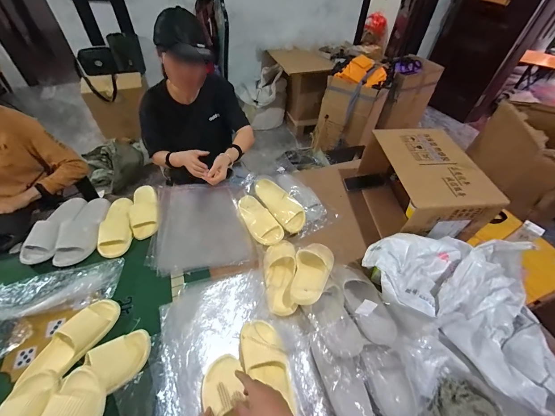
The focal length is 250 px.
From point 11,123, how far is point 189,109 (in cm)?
58.6

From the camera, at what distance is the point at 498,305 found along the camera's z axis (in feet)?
2.10

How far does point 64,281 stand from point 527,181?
6.902 ft

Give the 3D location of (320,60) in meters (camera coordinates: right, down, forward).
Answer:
(0.340, -1.161, 1.982)

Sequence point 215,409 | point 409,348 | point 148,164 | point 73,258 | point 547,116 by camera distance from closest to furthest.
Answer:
point 215,409 → point 409,348 → point 73,258 → point 547,116 → point 148,164

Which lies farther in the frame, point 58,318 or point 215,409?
point 58,318

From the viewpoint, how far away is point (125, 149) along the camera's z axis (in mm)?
1819

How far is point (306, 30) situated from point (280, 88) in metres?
0.47

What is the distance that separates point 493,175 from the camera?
4.995ft

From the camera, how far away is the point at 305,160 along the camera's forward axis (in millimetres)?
1383

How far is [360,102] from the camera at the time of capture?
1638mm

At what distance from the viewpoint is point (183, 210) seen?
0.94m

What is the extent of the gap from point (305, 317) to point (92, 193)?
40.87 inches

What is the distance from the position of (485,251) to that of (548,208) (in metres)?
1.14

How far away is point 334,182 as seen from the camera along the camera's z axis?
1094 mm

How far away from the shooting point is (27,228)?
842mm

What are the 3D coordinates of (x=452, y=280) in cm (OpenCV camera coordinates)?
(42.7, 17.9, 61.4)

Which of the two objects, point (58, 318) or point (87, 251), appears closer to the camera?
point (58, 318)

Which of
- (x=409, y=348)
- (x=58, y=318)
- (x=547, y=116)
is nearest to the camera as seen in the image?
(x=409, y=348)

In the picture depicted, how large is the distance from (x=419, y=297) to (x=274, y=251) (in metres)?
0.41

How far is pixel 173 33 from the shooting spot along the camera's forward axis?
80.4cm

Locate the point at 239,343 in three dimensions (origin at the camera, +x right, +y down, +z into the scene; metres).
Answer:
(-0.099, 0.350, 0.650)

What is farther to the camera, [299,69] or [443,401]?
[299,69]
